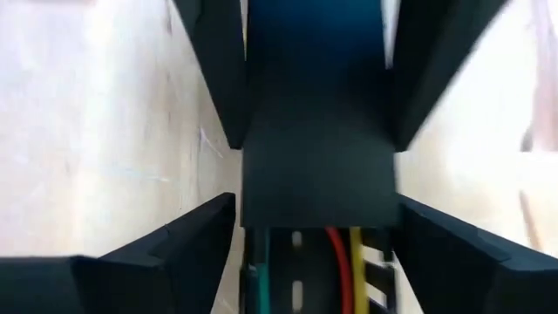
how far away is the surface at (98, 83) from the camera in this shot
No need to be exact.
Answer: About 0.13 meters from the camera.
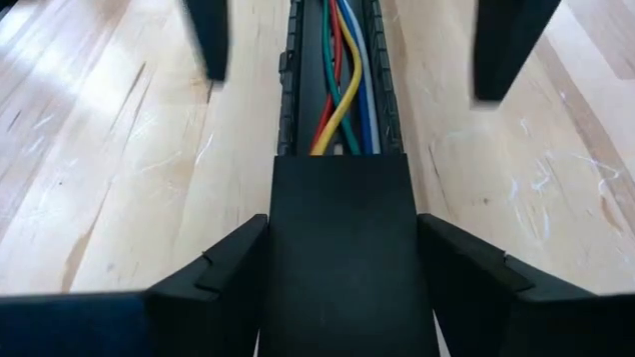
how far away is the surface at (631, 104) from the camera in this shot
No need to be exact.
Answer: About 0.20 meters from the camera.
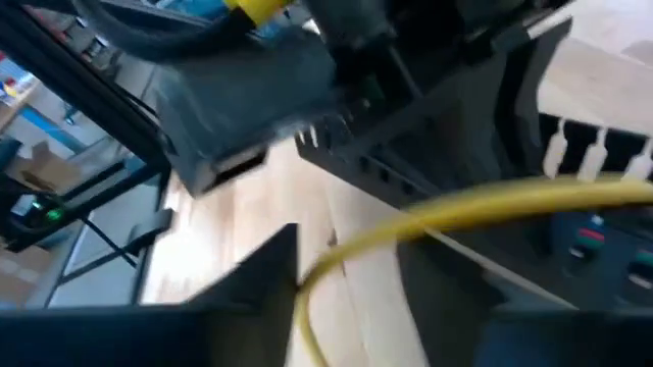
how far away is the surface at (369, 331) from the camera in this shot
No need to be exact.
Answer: About 0.18 meters from the camera.
